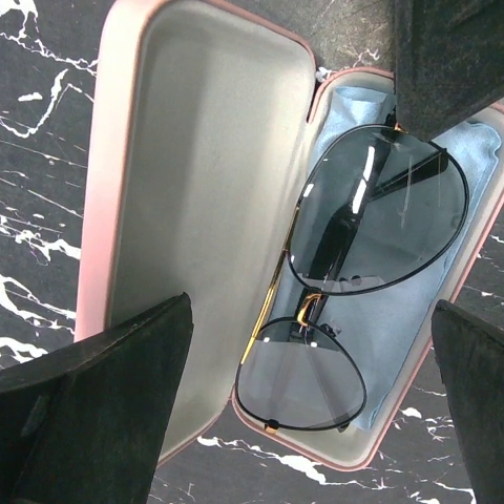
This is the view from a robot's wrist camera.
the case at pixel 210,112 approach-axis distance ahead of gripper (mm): 19
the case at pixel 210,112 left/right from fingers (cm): 2.6 to the left
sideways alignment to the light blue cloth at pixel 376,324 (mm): 28 to the right
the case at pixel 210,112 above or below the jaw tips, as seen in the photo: above
